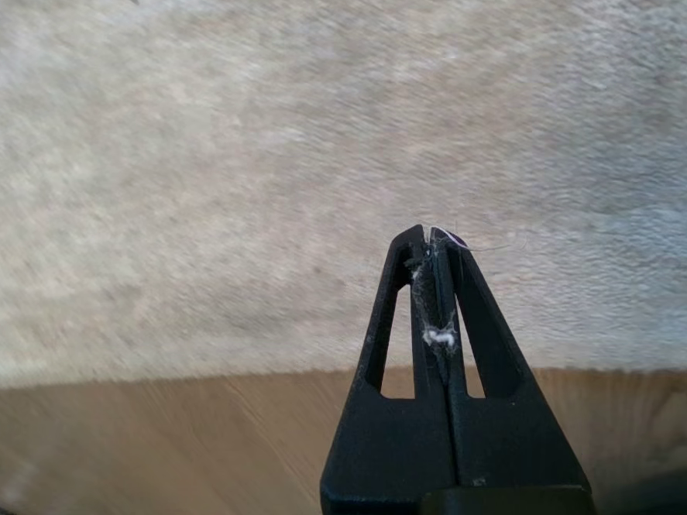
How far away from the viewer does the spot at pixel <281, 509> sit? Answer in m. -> 0.653 m.
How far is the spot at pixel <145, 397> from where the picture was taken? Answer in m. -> 0.551 m.
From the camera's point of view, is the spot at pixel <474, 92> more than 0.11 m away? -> Yes.
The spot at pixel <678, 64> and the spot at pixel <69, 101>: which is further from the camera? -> The spot at pixel <69, 101>.
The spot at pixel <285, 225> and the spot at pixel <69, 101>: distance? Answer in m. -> 0.151 m.
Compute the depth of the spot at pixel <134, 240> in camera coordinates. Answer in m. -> 0.391 m.
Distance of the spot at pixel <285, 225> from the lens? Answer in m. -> 0.348 m.
